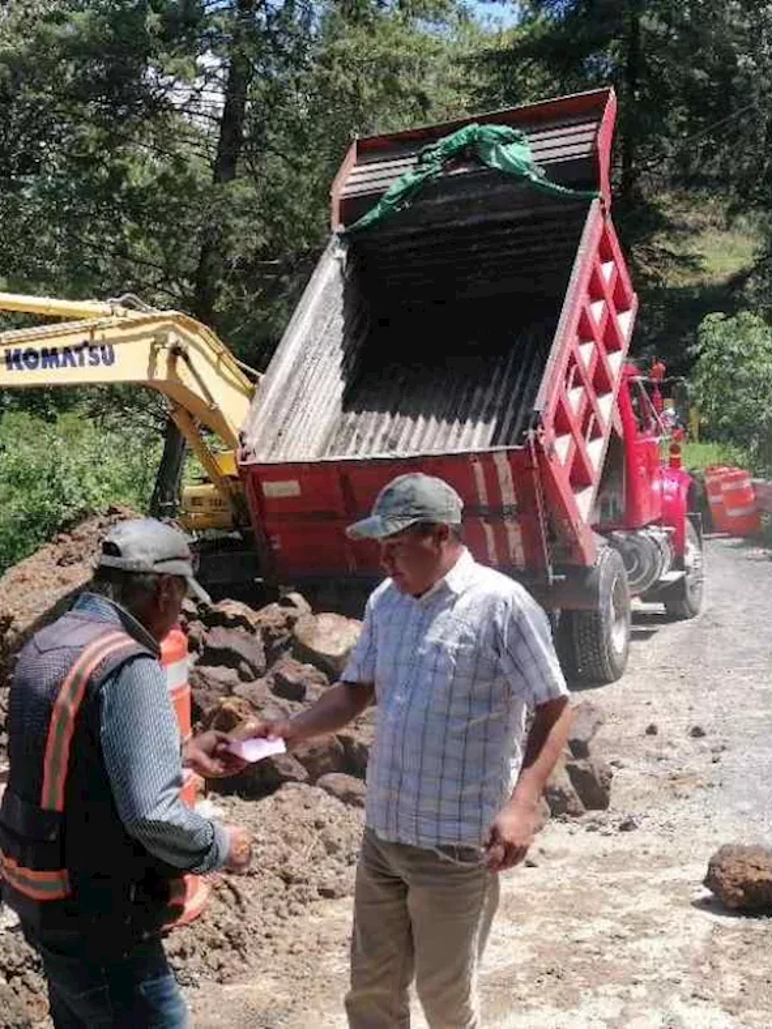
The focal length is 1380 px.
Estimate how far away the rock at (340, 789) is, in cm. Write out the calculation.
Edges: (315, 780), (364, 799)
True size ≈ 24.6 cm
Size in pixels = √((364 − 315)² + (799 − 780)²) = 53 px
Distance from the camera = focal length × true size / size in pixels = 1380 × 24.6 / 53 = 640.5 cm
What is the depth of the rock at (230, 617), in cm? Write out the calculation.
Edges: (199, 613), (255, 616)
True size ≈ 34.4 cm
Size in pixels = √((255 − 199)² + (616 − 613)²) = 56 px
Distance from the camera = focal length × true size / size in pixels = 1380 × 34.4 / 56 = 847.7 cm
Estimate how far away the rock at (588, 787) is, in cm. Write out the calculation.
Edges: (588, 757), (588, 810)
True size ≈ 24.9 cm
Size in pixels = 810 − 757 = 53 px
Distance from the camera = focal length × true size / size in pixels = 1380 × 24.9 / 53 = 648.3 cm
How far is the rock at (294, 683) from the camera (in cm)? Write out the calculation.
Edges: (270, 671), (324, 690)
True size ≈ 31.8 cm
Size in pixels = √((324 − 270)² + (690 − 671)²) = 57 px
Distance from the camera = focal length × true size / size in pixels = 1380 × 31.8 / 57 = 769.9 cm
